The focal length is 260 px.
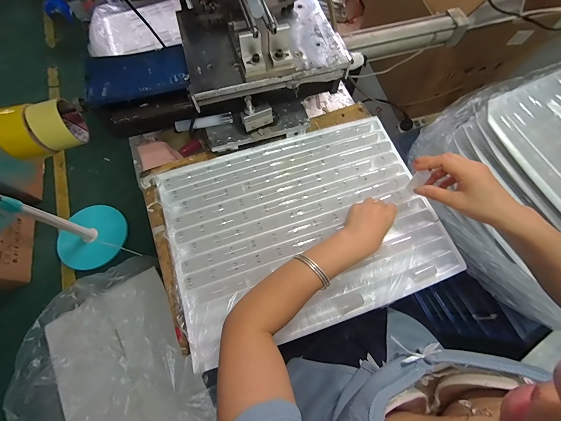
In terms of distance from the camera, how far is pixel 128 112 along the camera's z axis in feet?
1.452

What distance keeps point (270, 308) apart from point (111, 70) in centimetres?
45.7

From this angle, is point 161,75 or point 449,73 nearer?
point 161,75

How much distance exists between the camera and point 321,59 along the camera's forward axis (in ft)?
1.341

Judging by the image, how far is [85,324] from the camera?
67.9 centimetres

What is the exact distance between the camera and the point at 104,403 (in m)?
0.623

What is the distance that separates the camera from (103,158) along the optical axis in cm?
123.9

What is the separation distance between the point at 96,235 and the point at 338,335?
3.442ft

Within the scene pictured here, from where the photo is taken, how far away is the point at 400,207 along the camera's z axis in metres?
0.469

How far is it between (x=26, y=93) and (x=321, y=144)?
1.982 metres

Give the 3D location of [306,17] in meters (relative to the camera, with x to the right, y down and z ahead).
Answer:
(0.046, -0.335, 0.442)

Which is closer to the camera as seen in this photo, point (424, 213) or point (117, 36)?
point (424, 213)

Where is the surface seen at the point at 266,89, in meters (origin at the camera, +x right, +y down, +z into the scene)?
(-0.023, -0.197, 0.417)

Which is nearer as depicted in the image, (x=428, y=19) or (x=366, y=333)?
(x=366, y=333)

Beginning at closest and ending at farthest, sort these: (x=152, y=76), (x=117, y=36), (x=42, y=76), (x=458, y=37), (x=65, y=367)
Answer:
(x=152, y=76) < (x=458, y=37) < (x=65, y=367) < (x=117, y=36) < (x=42, y=76)

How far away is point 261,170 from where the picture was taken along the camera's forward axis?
1.591 feet

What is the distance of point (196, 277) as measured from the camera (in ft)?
1.328

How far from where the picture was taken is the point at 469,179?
318 mm

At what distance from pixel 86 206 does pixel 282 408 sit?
1.259m

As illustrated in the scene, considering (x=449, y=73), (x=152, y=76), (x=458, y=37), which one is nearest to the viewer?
(x=152, y=76)

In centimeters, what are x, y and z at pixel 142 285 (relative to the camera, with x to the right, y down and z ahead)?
(-36.6, 19.9, 67.9)

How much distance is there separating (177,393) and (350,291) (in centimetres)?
51.7

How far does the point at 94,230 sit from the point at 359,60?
1.152m
